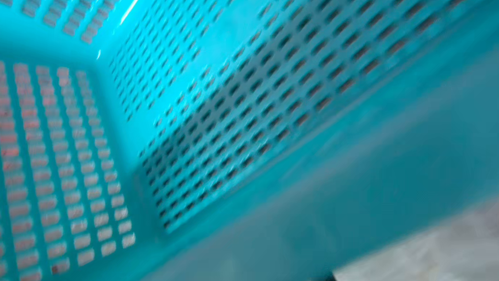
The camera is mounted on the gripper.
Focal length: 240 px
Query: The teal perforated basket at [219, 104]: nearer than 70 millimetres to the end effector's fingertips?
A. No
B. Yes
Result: A. No
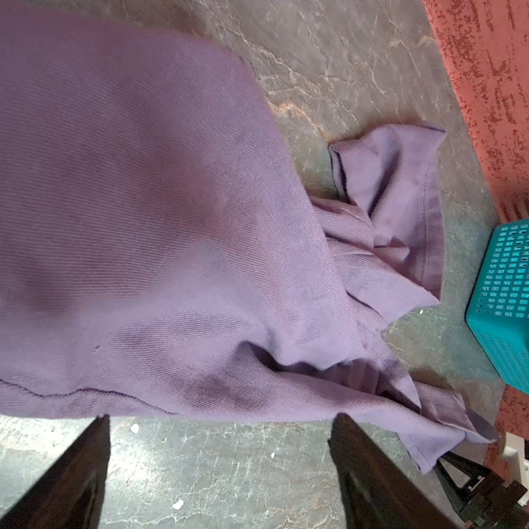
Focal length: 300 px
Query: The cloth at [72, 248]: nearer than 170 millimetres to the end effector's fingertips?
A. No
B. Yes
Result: B. Yes
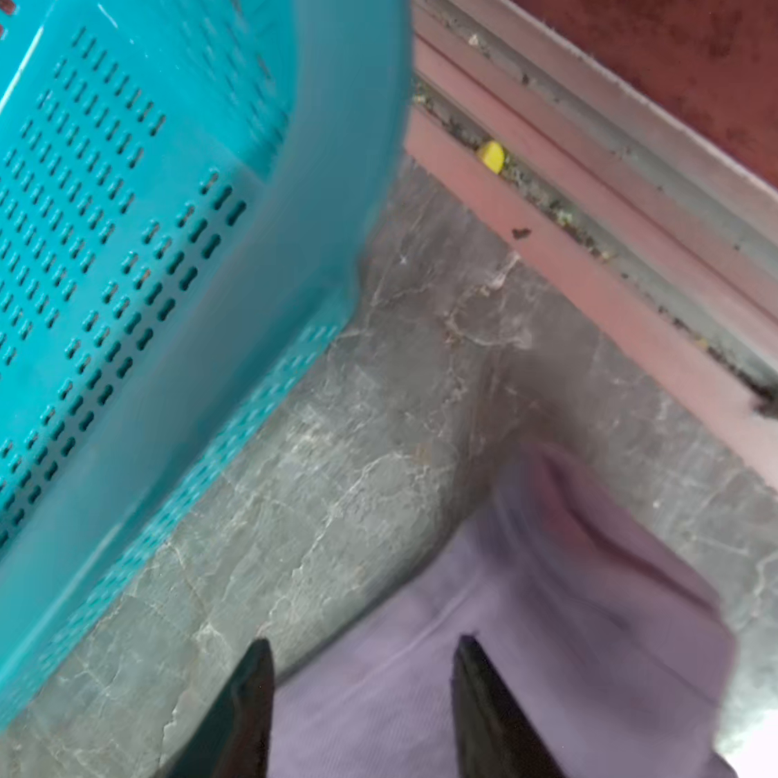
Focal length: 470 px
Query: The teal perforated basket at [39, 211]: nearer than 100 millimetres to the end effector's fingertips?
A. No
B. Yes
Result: A. No
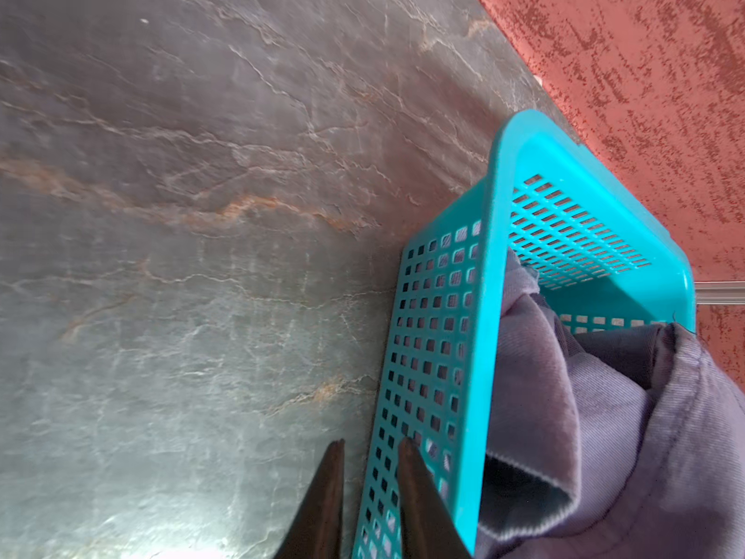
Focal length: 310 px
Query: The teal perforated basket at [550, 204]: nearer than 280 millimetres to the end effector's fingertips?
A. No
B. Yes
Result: B. Yes
